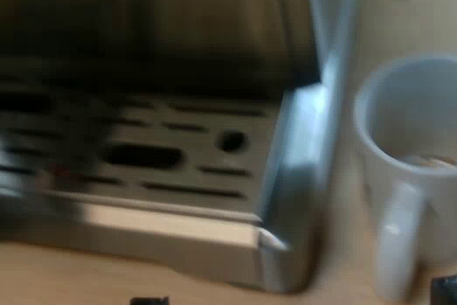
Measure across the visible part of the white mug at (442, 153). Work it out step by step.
Physical size ≈ 12.4 cm
Endpoints: (430, 55), (455, 257)
Size in pixels = √((455 - 430)² + (257 - 55)²) = 204 px
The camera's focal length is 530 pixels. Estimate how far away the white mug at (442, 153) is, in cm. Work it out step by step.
Distance = focal length · physical size / size in pixels = 530 · 12.4 / 204 = 32.2 cm
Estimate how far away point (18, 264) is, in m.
0.387
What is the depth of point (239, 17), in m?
0.330
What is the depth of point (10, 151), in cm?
36.4
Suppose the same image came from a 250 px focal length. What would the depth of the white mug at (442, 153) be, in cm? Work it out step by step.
Distance = focal length · physical size / size in pixels = 250 · 12.4 / 204 = 15.2 cm
